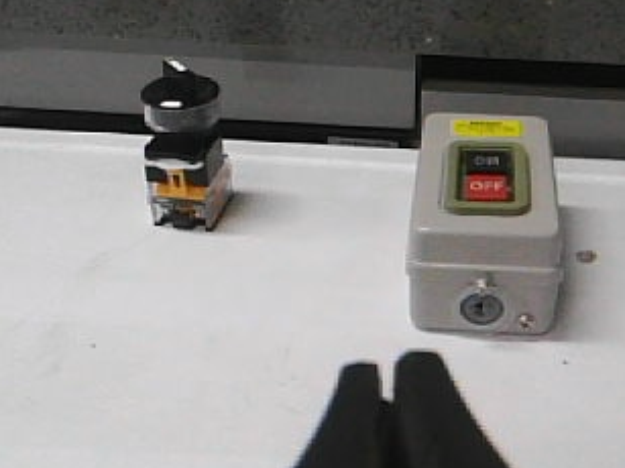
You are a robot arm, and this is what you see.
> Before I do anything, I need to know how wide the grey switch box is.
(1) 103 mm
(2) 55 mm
2
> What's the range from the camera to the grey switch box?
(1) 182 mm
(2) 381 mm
2
